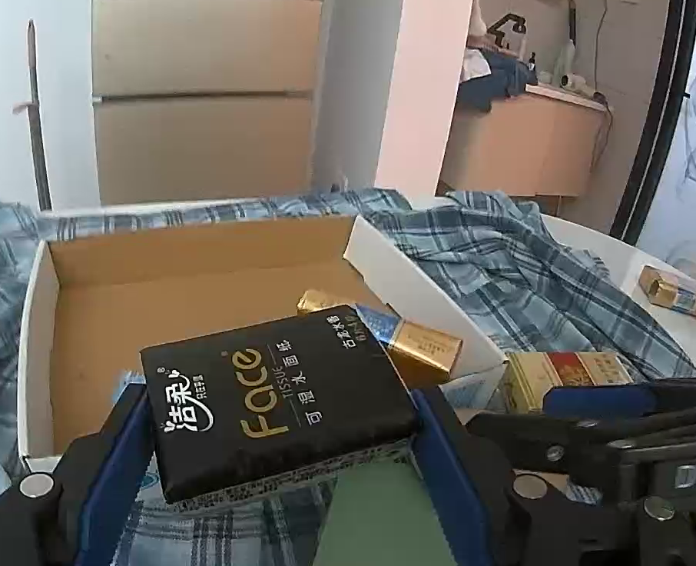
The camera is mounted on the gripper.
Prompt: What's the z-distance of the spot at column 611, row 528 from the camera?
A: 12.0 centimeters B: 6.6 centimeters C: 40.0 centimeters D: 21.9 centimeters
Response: B

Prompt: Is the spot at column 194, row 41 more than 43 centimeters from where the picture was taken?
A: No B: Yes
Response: B

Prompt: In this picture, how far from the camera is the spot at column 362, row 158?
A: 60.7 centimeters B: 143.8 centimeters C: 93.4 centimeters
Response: B

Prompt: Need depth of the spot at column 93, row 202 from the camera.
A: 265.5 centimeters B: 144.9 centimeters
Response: B

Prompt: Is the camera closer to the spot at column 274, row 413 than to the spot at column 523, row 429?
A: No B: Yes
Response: B

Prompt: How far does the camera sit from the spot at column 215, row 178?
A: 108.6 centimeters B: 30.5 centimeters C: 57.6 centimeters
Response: A

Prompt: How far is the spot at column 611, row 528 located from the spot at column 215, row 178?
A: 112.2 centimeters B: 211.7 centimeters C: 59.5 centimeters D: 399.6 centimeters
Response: A

